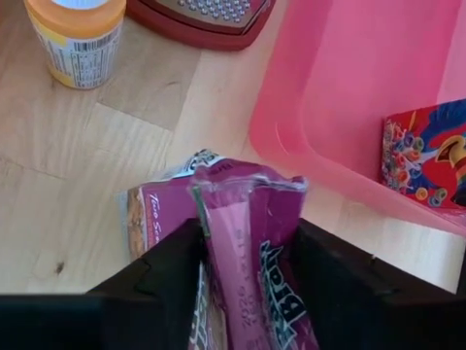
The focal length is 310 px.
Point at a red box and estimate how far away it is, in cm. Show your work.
Pixel: (451, 145)
Opposite edges: (451, 102), (451, 212)
Size in the image = 212 - 102 = 110 px
Physical size: about 7.4 cm
Depth = focal length * physical size / size in the image = 310 * 7.4 / 110 = 20.9 cm
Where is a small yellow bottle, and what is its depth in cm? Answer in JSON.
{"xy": [77, 23], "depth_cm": 10.4}
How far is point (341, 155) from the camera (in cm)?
24.2
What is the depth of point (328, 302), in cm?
7.6
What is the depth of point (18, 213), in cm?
16.0
